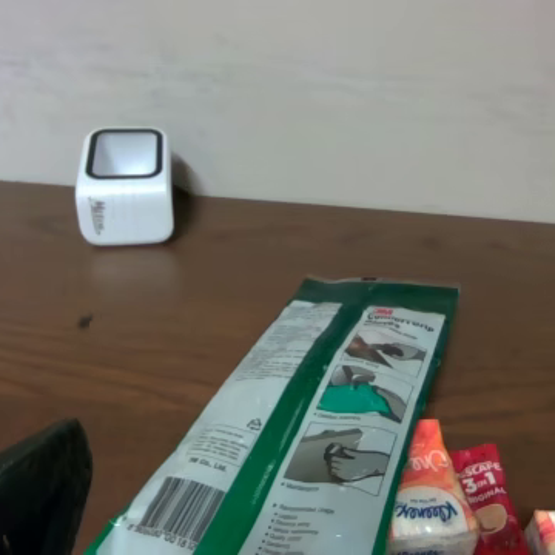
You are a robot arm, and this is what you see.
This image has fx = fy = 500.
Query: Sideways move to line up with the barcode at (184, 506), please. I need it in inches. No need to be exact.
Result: 3 inches to the left
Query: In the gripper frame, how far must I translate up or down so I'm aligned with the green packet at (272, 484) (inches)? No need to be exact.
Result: 5 inches down
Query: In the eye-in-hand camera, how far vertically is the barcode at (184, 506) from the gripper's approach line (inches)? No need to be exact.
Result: 5 inches down
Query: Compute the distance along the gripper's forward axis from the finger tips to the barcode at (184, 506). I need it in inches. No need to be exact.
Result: 4 inches
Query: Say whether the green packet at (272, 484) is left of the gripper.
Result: yes
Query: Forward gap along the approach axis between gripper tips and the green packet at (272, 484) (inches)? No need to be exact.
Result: 4 inches
